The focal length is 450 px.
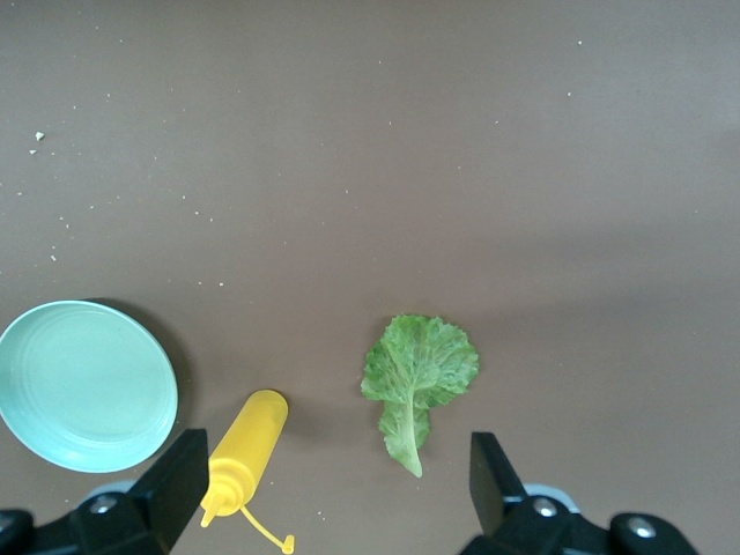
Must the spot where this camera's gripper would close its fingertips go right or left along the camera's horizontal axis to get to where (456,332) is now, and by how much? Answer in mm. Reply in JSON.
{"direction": "right", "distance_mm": 97}

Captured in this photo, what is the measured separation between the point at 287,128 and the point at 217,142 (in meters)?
0.070

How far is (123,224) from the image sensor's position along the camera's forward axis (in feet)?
1.504

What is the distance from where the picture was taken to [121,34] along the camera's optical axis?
42.1 cm

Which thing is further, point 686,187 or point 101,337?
point 101,337

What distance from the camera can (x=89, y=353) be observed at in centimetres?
48.2

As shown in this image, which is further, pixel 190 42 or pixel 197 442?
pixel 190 42

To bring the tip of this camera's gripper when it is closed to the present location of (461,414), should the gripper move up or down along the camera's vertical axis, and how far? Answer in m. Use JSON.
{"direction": "down", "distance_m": 0.090}

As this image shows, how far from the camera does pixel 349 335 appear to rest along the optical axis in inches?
18.80

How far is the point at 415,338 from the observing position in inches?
18.10

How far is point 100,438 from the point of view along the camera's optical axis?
50.4cm

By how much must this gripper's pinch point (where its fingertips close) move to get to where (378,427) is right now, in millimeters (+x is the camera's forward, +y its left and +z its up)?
(321, -17, -101)

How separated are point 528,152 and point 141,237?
0.400 metres

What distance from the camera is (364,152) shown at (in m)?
0.437

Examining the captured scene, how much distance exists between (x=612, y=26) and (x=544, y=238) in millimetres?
203

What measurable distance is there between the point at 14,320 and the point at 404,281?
0.403 metres

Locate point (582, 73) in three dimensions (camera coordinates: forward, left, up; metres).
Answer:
(0.418, -0.197, 0.194)

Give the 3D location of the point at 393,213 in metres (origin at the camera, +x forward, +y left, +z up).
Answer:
(0.449, -0.021, 0.066)

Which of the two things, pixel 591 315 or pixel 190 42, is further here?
pixel 591 315

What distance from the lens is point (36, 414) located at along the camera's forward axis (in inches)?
19.51

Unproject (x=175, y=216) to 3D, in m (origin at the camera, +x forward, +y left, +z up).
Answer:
(0.455, 0.202, 0.064)

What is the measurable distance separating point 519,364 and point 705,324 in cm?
19.7

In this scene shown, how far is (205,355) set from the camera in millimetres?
486

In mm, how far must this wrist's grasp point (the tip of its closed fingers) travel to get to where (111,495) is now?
76

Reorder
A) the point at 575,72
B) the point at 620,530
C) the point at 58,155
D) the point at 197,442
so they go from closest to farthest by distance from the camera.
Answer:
the point at 620,530 < the point at 197,442 < the point at 575,72 < the point at 58,155

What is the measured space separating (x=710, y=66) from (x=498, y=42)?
199mm

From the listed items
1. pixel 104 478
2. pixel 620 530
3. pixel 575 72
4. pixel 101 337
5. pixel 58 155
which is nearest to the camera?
pixel 620 530
